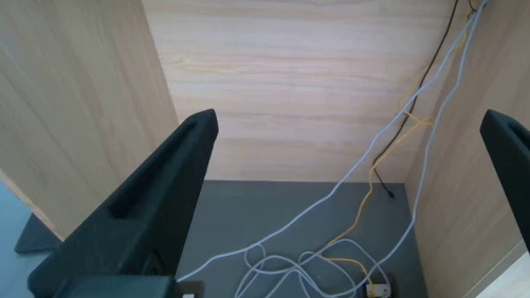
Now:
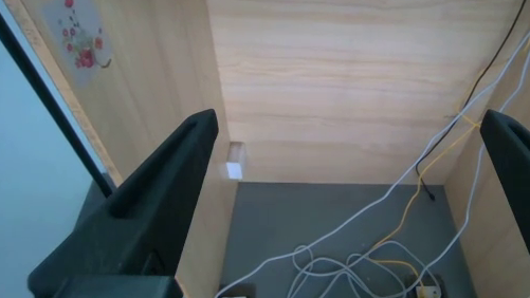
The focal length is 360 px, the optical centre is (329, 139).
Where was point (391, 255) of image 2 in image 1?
[344, 253]
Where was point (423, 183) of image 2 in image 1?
[381, 181]
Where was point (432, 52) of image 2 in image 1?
[373, 48]
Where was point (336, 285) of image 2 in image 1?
[286, 283]
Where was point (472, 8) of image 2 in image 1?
[408, 4]
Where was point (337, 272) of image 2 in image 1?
[288, 269]
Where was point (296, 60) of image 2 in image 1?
[238, 57]
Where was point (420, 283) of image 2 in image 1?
[368, 281]
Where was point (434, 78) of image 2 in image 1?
[379, 75]
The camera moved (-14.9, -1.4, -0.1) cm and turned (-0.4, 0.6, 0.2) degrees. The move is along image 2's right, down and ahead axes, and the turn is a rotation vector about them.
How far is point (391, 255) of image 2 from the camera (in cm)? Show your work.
Match in image 1: (344, 253)
Lens distortion: small
Corrected for the turn = (344, 253) rotated by (0.4, -0.6, -0.2) degrees = (341, 250)
Parallax in x = 341 − 391 = -50 px
Pixels from centre = 341 − 329 = 12 px
Depth = (focal length × move right − pixels from centre × move ahead) / parallax = (360 × (-14.9) − 12 × (-0.1)) / (-50) = (-5364 − (-1.2)) / (-50) = -5362.8 / (-50) = 107.3 cm
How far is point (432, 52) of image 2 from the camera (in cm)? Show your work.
Match in image 1: (373, 48)
Lens distortion: small
Corrected for the turn = (373, 48) rotated by (0.4, -0.6, -0.2) degrees = (369, 45)
Parallax in x = 369 − 432 = -63 px
Pixels from centre = 369 − 329 = 40 px
Depth = (focal length × move right − pixels from centre × move ahead) / parallax = (360 × (-14.9) − 40 × (-0.1)) / (-63) = (-5364 − (-4)) / (-63) = -5360 / (-63) = 85.1 cm
